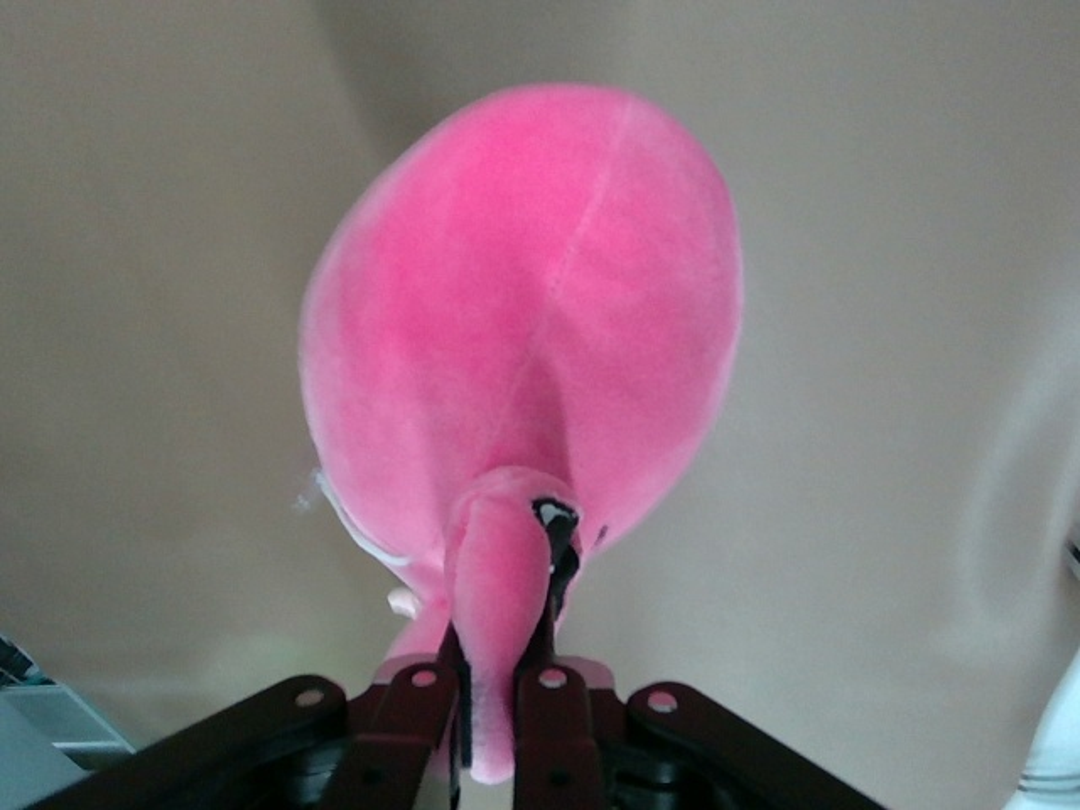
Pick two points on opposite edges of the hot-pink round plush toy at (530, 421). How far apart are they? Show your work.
True span ≈ 11.6 cm
Endpoints: (308, 294), (662, 497)
Apparent span = √((662 − 308)² + (497 − 294)²) = 408 px
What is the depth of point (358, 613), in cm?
71.2
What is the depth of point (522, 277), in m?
0.17
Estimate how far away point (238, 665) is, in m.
0.80
